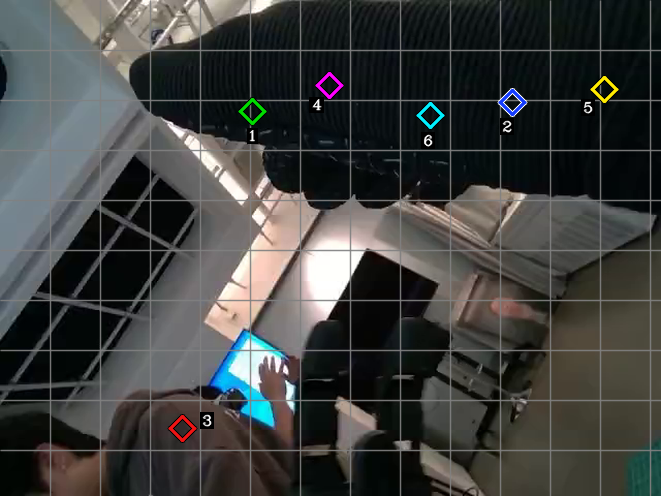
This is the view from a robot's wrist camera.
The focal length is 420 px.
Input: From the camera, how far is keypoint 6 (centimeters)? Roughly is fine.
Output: 7
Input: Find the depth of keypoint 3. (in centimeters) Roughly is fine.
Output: 58
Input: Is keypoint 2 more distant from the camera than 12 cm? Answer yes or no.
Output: no
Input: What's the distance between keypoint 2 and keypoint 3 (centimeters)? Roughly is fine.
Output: 63
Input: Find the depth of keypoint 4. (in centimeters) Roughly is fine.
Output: 7
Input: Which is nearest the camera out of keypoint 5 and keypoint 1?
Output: keypoint 5
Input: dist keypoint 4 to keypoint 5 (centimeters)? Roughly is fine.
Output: 4
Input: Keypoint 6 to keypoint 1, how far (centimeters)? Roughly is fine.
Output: 3
